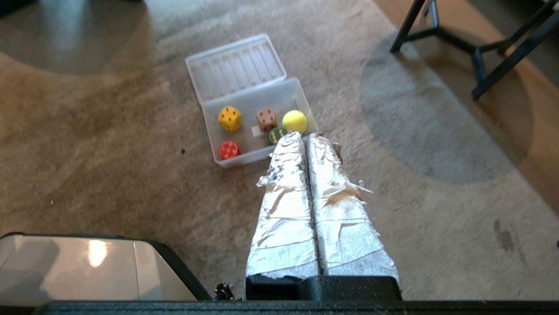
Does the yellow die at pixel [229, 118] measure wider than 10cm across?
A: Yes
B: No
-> B
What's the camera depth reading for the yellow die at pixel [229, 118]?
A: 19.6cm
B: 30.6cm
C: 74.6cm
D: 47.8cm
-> C
